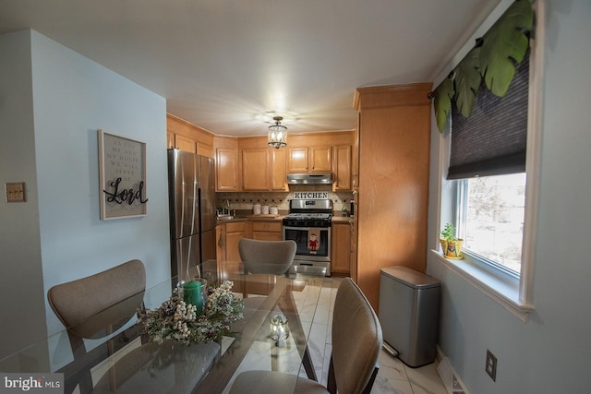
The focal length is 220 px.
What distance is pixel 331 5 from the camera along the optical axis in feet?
3.74

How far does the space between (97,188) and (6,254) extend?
62cm

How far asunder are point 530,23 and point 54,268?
9.19 ft

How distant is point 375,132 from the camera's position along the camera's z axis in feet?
6.78

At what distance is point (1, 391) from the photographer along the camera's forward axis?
0.75 m

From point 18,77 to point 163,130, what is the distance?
3.43ft

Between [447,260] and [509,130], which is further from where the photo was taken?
[447,260]

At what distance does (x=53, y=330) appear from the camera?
1.43 metres

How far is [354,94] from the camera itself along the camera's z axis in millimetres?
2197

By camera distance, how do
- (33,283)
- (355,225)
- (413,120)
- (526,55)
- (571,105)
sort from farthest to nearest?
(355,225), (413,120), (33,283), (526,55), (571,105)

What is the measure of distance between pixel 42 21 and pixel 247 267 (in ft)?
6.95

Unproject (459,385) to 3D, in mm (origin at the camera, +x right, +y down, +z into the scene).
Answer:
(1035, 1190, 1402)

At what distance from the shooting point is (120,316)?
1.29 meters

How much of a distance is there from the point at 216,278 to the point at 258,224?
5.97 feet

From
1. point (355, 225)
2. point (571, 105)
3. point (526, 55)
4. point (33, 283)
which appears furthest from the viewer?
point (355, 225)

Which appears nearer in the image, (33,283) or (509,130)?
(509,130)

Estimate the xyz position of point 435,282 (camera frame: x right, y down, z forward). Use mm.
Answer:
(1057, 649, 1677)

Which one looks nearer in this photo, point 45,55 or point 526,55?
point 526,55

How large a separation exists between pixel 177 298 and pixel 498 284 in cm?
161

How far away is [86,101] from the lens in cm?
162

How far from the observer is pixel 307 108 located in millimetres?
2580

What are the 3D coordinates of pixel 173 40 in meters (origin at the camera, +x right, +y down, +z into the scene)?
(-0.77, -0.99, 1.40)

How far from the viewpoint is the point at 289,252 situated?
2.06 metres
